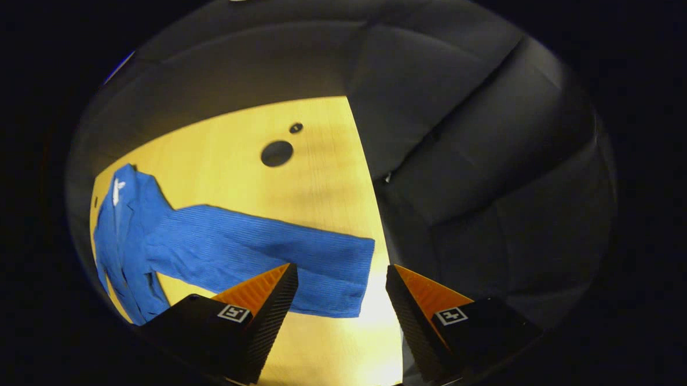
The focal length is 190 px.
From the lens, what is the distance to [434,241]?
68.5 centimetres

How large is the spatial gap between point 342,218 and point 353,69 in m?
0.286

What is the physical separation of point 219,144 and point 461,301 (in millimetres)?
404

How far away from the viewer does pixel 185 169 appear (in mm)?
256

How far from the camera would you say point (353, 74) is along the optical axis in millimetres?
273

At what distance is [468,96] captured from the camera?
1.045 feet

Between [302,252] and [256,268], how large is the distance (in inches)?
2.60

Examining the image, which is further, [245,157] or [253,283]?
[245,157]

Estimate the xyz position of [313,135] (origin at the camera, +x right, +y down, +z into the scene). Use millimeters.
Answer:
(-51, -109, 296)

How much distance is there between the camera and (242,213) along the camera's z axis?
23.7 centimetres

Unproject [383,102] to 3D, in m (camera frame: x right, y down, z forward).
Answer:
(0.088, -0.229, 0.361)

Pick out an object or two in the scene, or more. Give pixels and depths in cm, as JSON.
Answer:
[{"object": "table", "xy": [317, 176], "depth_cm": 26.5}]

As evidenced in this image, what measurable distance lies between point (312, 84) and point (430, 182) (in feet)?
1.569

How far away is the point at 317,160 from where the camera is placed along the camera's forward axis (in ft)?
0.905

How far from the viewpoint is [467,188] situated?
47.2cm

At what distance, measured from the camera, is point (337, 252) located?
0.721ft

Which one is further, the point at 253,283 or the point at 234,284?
the point at 234,284

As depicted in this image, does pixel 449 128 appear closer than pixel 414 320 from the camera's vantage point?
No
